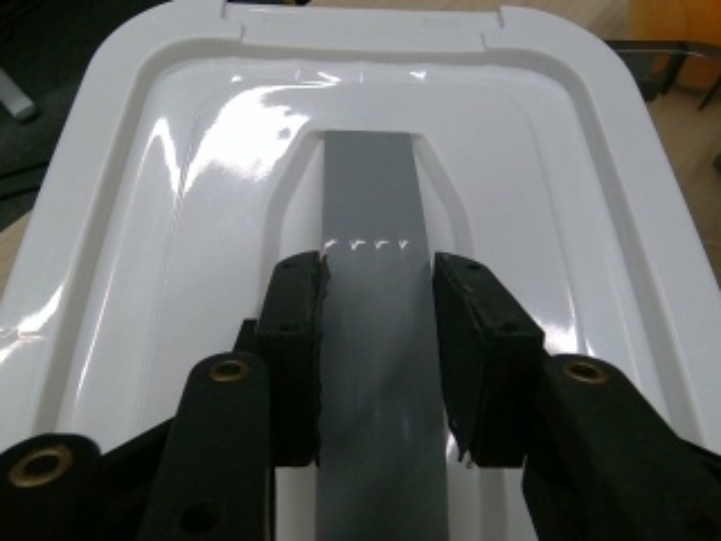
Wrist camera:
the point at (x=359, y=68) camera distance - 0.154 metres
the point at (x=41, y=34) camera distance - 1.643 metres
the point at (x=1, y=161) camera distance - 1.341 metres
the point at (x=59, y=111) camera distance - 1.431 metres
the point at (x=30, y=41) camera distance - 1.627 metres
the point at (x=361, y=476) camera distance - 0.083 metres
